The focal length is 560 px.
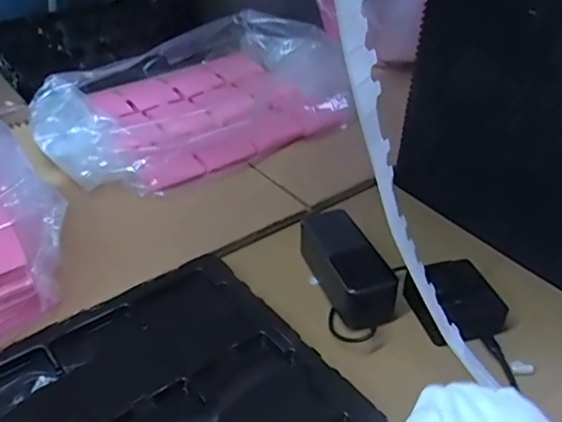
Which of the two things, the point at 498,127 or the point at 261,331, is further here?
the point at 498,127

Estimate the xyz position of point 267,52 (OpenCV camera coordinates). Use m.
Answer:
(-0.024, -0.273, 0.965)

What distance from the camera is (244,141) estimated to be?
2.540ft

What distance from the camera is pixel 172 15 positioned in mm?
1235

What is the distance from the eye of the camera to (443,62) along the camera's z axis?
699 millimetres

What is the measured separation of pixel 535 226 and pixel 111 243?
56.8 centimetres

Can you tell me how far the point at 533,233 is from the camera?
0.792 metres

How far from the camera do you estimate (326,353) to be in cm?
53.7

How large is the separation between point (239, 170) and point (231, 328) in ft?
0.904

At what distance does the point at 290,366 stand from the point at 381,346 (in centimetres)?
9.7

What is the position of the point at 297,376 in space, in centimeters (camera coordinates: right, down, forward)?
(1.4, 14.3, 48.0)

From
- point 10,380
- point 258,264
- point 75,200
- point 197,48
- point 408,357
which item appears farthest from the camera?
point 197,48

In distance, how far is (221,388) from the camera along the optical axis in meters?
0.469

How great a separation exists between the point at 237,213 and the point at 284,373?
0.276 meters

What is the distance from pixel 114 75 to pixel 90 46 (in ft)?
0.631

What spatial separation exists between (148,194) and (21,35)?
59.9 centimetres

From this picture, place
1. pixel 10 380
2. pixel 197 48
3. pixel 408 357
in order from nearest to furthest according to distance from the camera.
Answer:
1. pixel 10 380
2. pixel 408 357
3. pixel 197 48

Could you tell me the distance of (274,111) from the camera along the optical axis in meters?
0.859

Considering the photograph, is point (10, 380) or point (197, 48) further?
point (197, 48)

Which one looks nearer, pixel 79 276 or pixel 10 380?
pixel 10 380

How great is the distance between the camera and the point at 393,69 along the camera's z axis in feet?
3.334

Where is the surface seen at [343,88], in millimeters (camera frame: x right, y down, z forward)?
(100, -197, 900)

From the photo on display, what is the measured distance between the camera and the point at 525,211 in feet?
2.522
